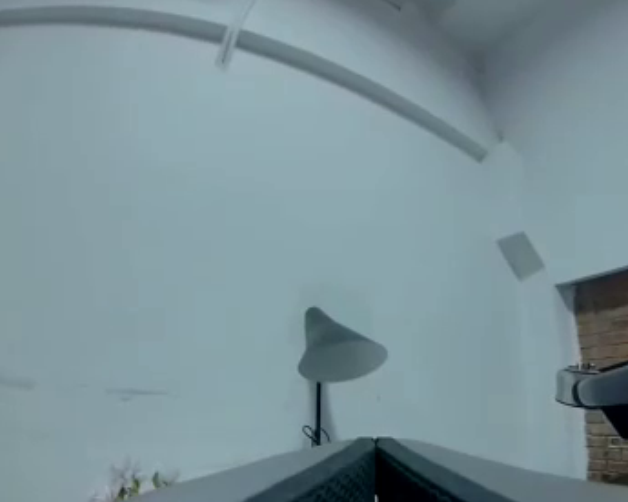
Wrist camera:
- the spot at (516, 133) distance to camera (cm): 125.3
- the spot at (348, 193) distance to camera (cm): 85.3
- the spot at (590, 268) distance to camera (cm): 78.2
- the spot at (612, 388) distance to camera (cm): 12.1
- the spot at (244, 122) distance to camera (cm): 81.4
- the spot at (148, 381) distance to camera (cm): 49.1
